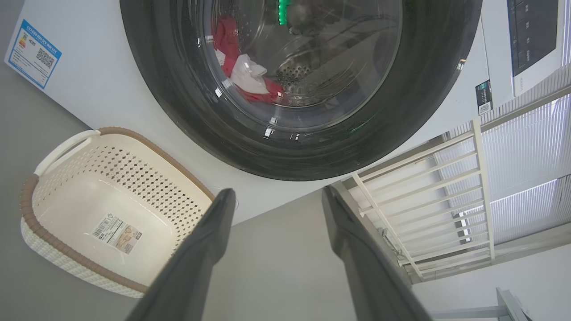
(1) is the camera less than 200 inches away from the spot at x=422, y=243
A) No
B) Yes
Solution: B)
(2) is the camera less than 7 inches away from the spot at x=107, y=240
A) No
B) Yes
Solution: A)
(3) is the camera less than 34 inches away from the spot at x=506, y=273
A) No
B) Yes
Solution: A)
